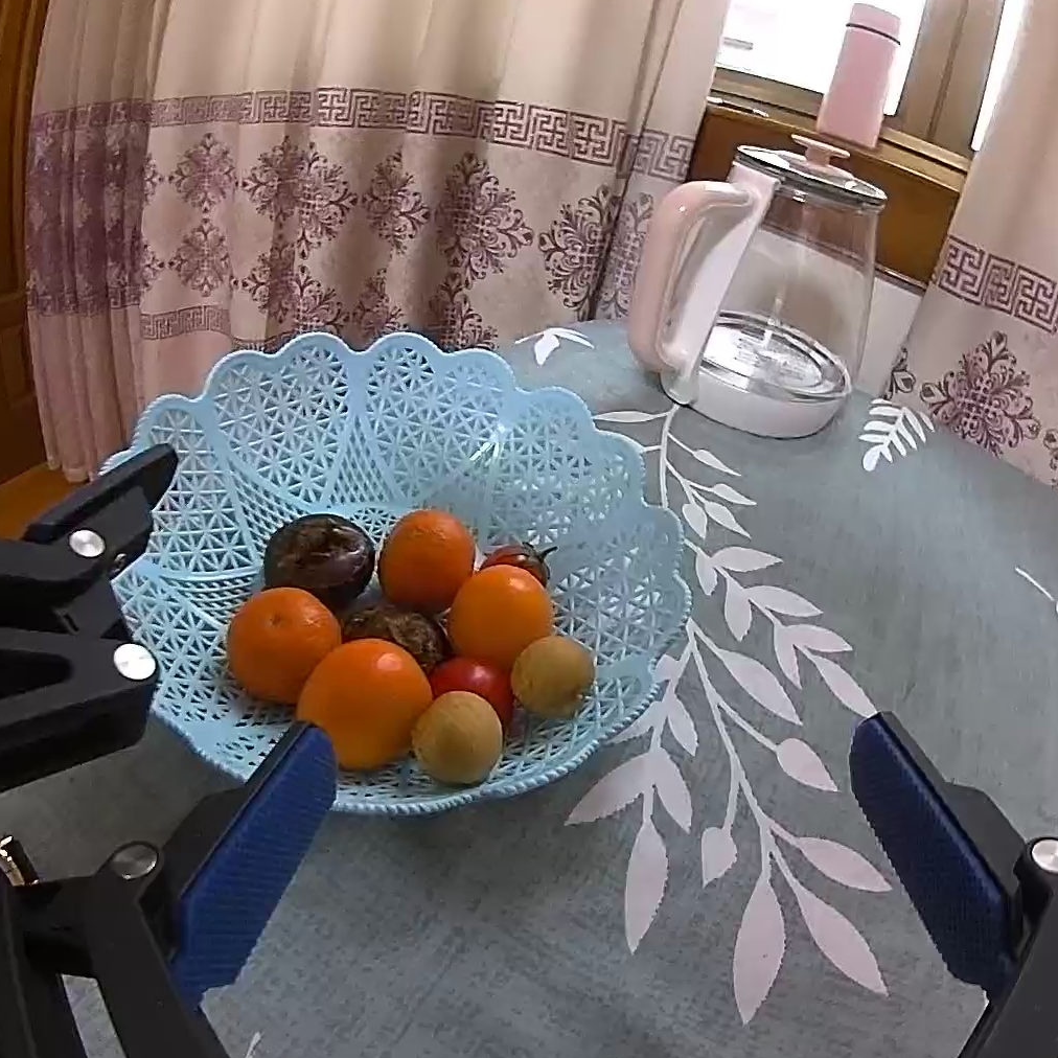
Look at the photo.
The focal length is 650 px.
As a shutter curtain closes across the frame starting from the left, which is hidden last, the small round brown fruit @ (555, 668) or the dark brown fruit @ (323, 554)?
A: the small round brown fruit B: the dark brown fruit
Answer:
A
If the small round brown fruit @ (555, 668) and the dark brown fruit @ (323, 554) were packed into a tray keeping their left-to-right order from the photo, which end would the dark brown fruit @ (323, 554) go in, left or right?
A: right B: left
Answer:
B
